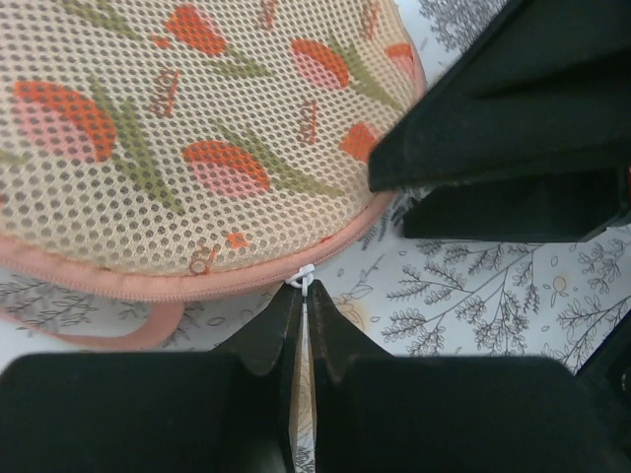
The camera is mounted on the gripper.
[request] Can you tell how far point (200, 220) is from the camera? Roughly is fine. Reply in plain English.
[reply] Measured from the camera, point (200, 220) is 13 cm away.
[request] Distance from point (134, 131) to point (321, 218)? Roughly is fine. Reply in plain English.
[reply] Straight-line distance, point (321, 218) to point (134, 131): 7 cm.
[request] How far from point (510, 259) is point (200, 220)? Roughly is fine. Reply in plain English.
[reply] The distance from point (200, 220) to point (510, 259) is 18 cm.
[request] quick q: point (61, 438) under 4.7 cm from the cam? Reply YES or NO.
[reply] YES
